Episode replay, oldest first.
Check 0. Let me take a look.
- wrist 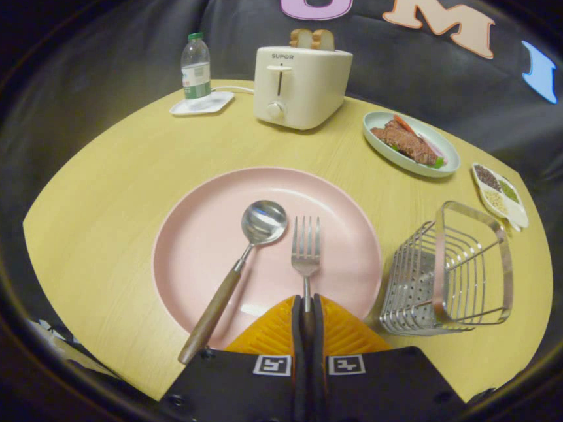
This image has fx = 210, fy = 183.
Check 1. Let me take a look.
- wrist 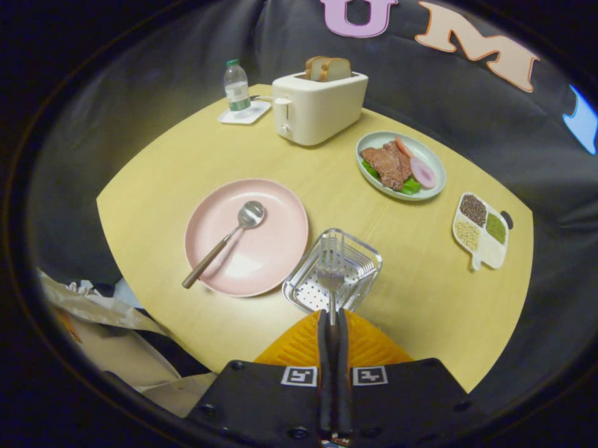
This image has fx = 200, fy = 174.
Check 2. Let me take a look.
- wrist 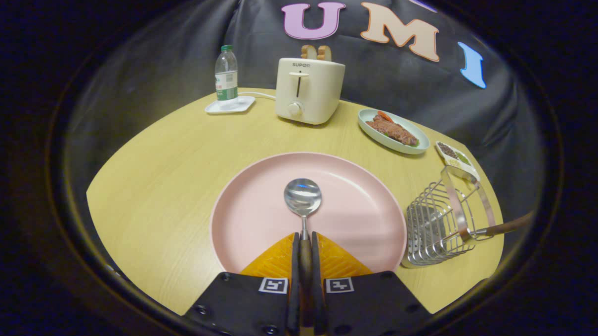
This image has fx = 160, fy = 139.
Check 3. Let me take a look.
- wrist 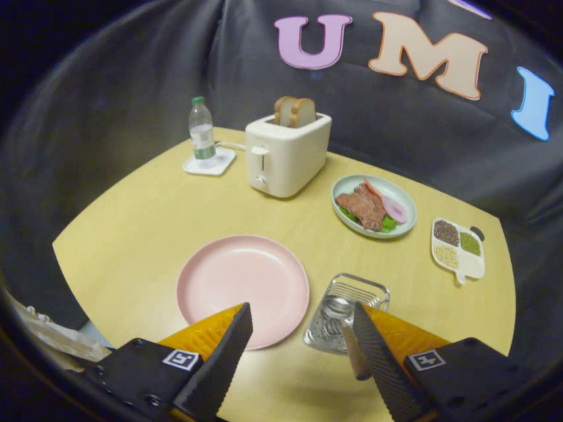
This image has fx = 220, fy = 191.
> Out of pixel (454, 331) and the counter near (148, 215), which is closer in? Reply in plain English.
Comparing pixel (454, 331) and the counter near (148, 215), the smaller distance from the camera belongs to pixel (454, 331).
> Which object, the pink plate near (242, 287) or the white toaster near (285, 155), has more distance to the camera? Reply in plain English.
Between the white toaster near (285, 155) and the pink plate near (242, 287), the one that lies farther from the camera is the white toaster.
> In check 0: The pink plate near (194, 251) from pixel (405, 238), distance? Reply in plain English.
The real-world distance between the pink plate near (194, 251) and pixel (405, 238) is approximately 240 millimeters.
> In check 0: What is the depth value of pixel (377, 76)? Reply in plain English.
From the lens, pixel (377, 76) is about 451 millimeters away.
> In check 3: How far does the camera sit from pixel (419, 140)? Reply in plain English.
The range from the camera to pixel (419, 140) is 517 millimeters.
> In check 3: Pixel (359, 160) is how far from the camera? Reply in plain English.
From where the picture was taken, pixel (359, 160) is about 682 millimeters away.
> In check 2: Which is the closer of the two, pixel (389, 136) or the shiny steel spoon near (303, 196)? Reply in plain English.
Looking at pixel (389, 136) and the shiny steel spoon near (303, 196), the camera sits closer to the shiny steel spoon near (303, 196).
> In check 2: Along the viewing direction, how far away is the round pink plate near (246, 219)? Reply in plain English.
The camera sees the round pink plate near (246, 219) at a depth of 166 millimeters.
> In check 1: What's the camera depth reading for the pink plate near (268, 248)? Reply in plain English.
The distance between the camera and the pink plate near (268, 248) comes out to 324 millimeters.
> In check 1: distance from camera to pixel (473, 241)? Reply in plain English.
From the lens, pixel (473, 241) is about 274 millimeters away.
